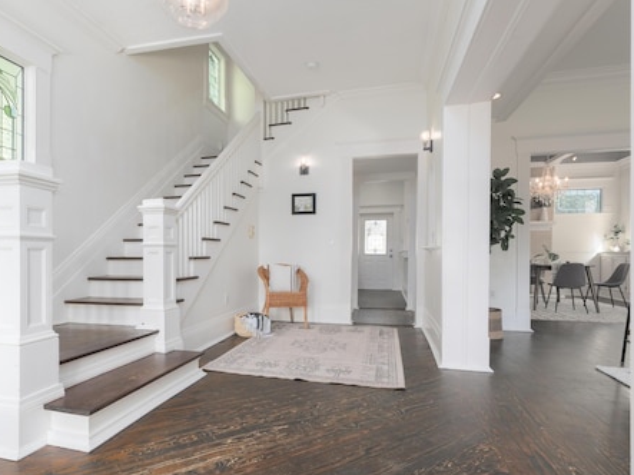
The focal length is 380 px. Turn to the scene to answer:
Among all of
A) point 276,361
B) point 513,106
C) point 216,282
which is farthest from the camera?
point 513,106

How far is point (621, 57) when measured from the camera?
15.6ft

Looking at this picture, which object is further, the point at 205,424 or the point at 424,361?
the point at 424,361

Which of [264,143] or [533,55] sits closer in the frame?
[533,55]

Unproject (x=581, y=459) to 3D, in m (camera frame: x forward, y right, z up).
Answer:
(1.87, 1.23, -1.06)

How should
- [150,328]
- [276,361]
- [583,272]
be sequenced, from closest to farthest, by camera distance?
[150,328], [276,361], [583,272]

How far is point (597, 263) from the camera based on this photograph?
9918 mm

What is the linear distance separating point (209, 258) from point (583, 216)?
10.1m

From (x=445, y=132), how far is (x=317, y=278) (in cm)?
268

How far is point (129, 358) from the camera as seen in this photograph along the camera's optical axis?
97.3 inches

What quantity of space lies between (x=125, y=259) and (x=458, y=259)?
10.3 ft

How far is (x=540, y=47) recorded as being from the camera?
3.40 m

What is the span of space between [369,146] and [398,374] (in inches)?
131

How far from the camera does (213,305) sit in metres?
3.96

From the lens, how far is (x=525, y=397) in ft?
8.83

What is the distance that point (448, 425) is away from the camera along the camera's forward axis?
2.18 meters

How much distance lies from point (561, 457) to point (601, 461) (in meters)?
0.16

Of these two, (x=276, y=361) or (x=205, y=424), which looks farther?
(x=276, y=361)

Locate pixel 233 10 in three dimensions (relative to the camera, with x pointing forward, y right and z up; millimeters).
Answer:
(3414, -769, 2019)

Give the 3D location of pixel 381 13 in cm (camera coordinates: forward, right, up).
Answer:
(356, 54, 199)

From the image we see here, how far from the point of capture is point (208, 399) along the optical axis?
2364mm

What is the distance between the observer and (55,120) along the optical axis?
3.17 m

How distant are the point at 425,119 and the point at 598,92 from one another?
79.7 inches
